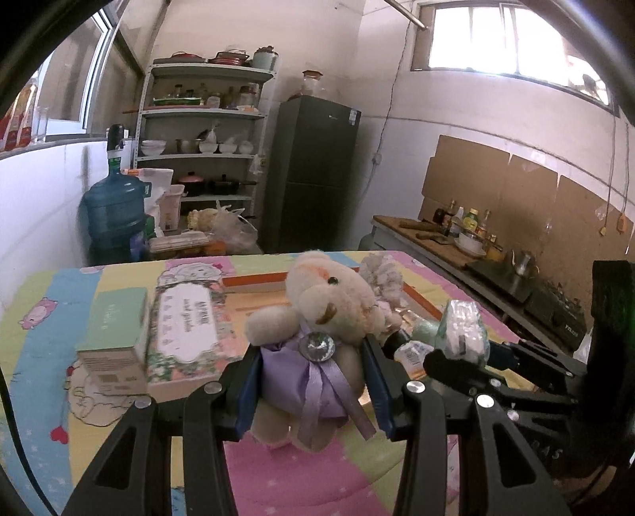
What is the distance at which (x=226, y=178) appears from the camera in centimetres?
186.7

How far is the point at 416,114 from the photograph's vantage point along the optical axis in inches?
56.74

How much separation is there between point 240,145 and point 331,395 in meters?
1.964

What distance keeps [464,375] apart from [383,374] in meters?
0.068

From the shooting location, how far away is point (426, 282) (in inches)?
19.87

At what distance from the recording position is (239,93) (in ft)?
5.132

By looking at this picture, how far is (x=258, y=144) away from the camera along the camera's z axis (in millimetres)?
1652

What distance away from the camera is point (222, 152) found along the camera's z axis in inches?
62.29

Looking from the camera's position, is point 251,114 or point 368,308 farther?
point 251,114

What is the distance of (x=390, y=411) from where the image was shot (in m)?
0.069

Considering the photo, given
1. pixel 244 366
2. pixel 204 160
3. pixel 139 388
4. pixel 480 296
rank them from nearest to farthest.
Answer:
pixel 244 366 < pixel 139 388 < pixel 480 296 < pixel 204 160

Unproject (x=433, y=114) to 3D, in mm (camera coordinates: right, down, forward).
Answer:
(860, -1182, 1319)

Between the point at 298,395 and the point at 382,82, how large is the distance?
243.3 cm

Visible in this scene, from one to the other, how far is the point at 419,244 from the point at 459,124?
40.16 inches

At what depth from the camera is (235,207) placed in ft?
6.262

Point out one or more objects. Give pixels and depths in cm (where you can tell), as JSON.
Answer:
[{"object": "green box", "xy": [115, 334], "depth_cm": 15.0}, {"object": "counter", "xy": [444, 250], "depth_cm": 100.7}, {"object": "floral tissue box", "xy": [187, 330], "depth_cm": 19.0}, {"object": "dark fridge", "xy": [314, 175], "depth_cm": 183.3}, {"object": "blue water jug", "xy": [115, 210]}, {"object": "cartoon-print tablecloth", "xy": [48, 330]}]

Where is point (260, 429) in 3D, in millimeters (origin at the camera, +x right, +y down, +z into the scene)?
(-24, 68, 92)

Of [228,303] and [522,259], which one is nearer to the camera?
[228,303]
